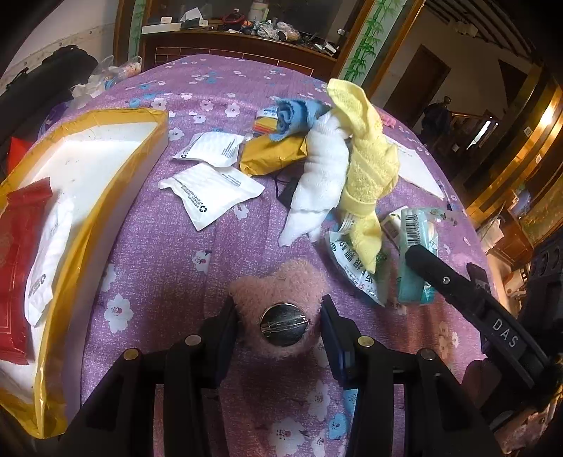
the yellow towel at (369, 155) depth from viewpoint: 162 millimeters.
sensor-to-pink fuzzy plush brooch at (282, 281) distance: 113 millimeters.
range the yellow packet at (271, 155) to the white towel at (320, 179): 54 millimeters.
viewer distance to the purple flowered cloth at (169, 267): 143 millimeters.
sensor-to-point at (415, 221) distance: 142 millimeters.
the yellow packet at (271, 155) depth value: 193 millimeters.
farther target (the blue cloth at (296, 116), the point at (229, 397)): The blue cloth at (296, 116).
